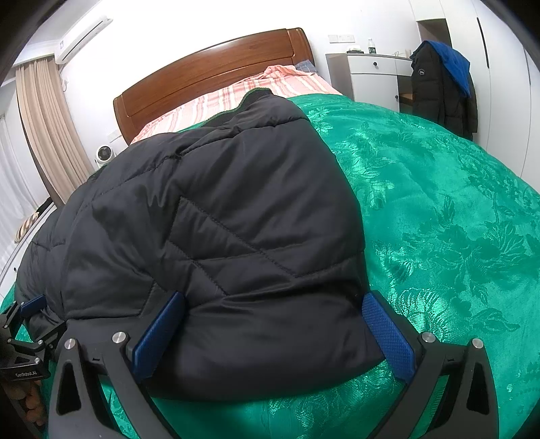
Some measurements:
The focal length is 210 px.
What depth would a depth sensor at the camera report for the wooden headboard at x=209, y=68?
Around 129 cm.

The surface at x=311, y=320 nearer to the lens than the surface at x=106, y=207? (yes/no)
Yes

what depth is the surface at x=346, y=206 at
It's about 11 cm away.

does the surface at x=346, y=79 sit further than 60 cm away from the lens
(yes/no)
Yes

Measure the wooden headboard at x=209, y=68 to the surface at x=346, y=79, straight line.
I'd say 111 cm.

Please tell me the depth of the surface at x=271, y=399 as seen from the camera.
About 8 cm from the camera.

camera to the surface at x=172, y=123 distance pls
The surface at x=172, y=123 sits about 119 cm away.

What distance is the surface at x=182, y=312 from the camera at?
It's roughly 10 cm from the lens.

